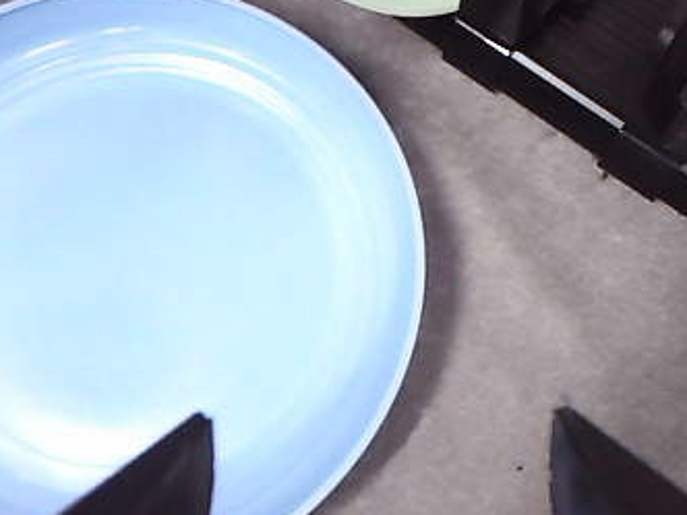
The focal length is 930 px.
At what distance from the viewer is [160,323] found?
1.018 ft

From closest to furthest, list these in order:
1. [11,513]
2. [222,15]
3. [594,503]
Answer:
[594,503]
[11,513]
[222,15]

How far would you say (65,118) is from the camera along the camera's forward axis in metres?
0.330

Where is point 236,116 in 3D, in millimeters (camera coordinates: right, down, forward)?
(-37, -49, 326)

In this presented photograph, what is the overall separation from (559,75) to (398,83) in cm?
5.8

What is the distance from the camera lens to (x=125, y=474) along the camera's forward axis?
104 millimetres

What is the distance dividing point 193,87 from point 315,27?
0.167ft

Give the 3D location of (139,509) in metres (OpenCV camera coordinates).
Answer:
(-0.020, 0.025, 0.096)

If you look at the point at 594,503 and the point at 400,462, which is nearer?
the point at 594,503

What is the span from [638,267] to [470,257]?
57mm

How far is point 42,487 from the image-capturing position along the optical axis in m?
0.297

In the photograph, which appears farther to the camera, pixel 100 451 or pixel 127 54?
pixel 127 54

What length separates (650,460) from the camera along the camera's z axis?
0.297 meters

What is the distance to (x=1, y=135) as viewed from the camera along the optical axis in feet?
1.078

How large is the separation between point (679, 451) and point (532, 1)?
157 mm

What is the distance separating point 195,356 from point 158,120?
0.085 m

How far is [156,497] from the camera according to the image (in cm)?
10.0

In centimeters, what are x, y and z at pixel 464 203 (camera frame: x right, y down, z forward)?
(4.2, -1.9, 32.2)

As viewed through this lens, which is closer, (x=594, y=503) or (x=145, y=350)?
(x=594, y=503)

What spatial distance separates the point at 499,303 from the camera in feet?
1.023

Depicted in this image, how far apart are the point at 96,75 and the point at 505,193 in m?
0.150

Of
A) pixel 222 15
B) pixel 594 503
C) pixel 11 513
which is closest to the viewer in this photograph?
pixel 594 503

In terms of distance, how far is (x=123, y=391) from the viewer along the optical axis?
305mm
